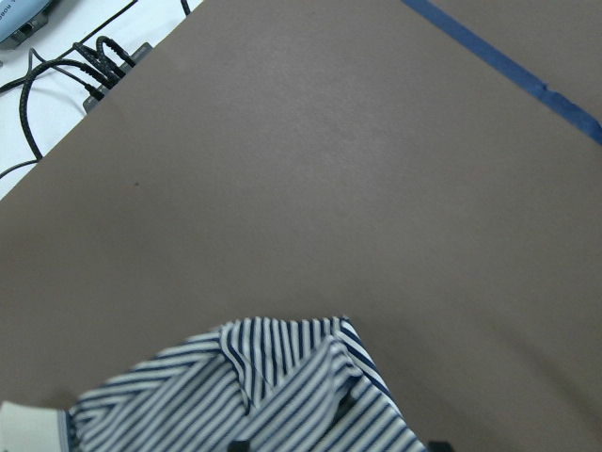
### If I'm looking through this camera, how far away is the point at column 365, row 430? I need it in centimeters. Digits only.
21.7

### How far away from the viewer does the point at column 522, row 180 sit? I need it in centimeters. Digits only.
23.6

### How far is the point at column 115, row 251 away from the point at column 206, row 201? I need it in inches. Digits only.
2.8

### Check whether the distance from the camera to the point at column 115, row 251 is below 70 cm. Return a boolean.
true

